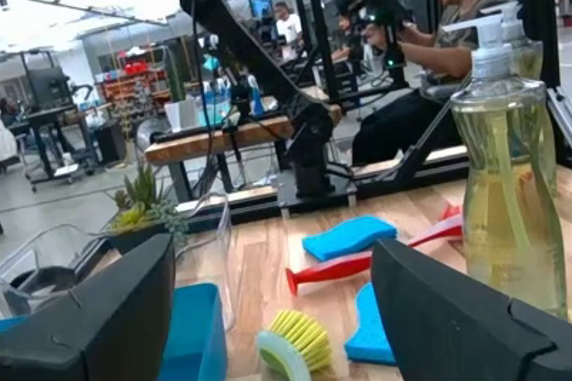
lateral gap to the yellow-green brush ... Right 0.036 meters.
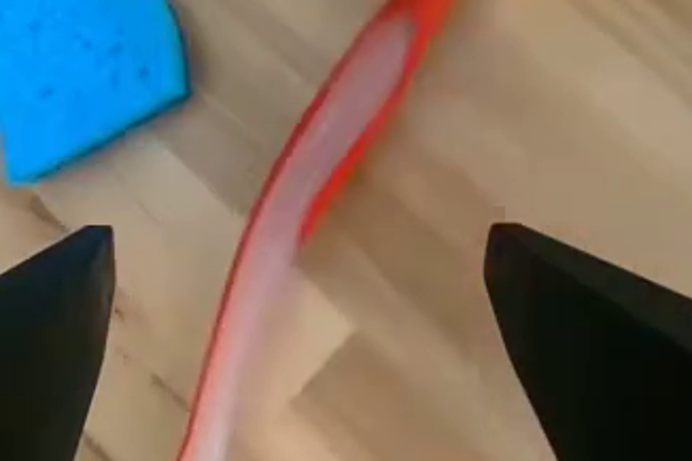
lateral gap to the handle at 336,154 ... Right 0.012 meters.
